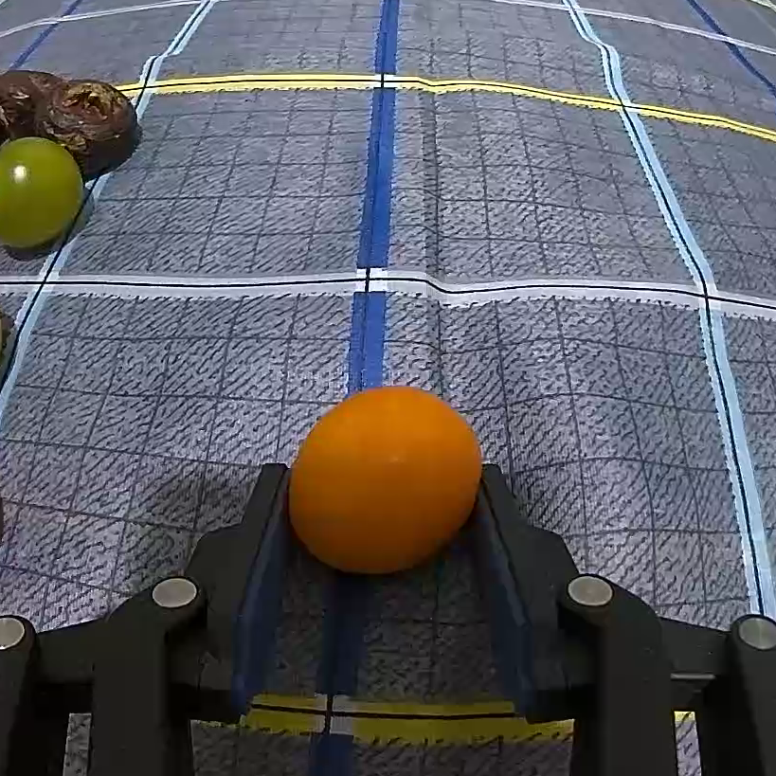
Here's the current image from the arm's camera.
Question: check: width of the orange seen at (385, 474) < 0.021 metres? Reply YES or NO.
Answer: NO

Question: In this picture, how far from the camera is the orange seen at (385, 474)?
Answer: The camera is 9.9 centimetres from the orange seen at (385, 474).

